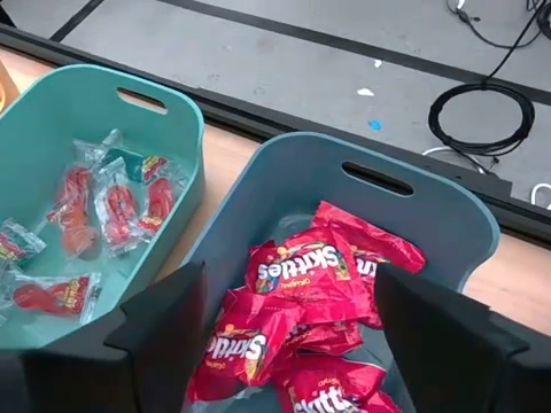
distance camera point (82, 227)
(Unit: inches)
About 11.1 inches
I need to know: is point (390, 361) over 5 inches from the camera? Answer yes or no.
Yes
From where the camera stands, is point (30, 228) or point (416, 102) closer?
Point (30, 228)
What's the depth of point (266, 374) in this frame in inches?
About 8.2 inches
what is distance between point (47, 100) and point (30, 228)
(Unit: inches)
About 4.0 inches
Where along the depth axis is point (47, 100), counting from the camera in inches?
About 10.9 inches
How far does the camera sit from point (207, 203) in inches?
About 12.0 inches
